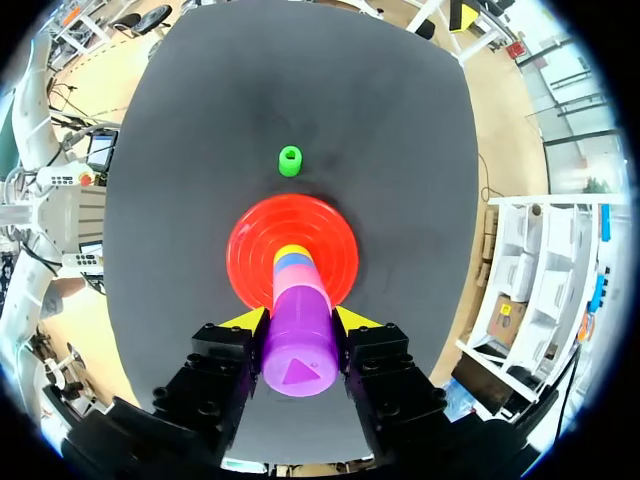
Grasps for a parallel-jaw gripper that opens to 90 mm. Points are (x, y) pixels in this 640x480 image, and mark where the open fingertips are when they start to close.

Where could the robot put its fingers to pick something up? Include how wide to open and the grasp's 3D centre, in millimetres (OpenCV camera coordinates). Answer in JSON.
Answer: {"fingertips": [[272, 163], [308, 163]], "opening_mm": 45, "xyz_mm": [-21, -86, 248]}

